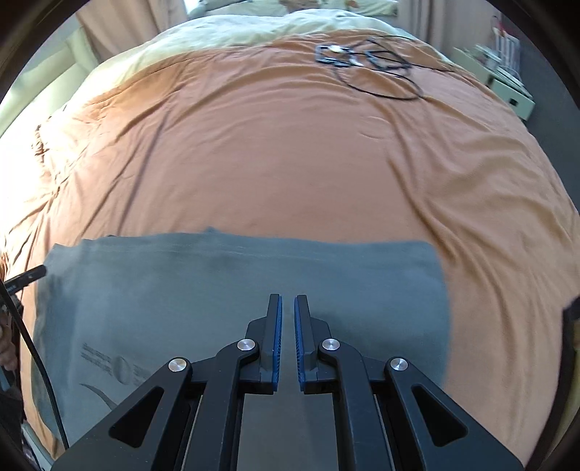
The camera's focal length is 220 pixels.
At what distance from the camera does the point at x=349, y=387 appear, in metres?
approximately 0.053 metres
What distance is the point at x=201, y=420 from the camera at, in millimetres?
approximately 41 millimetres
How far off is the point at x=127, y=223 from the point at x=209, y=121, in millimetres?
approximately 183 millimetres
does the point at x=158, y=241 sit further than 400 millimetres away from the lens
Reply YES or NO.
NO
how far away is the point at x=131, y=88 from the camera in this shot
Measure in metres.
approximately 0.472 metres
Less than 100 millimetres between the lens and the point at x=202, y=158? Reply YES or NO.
NO
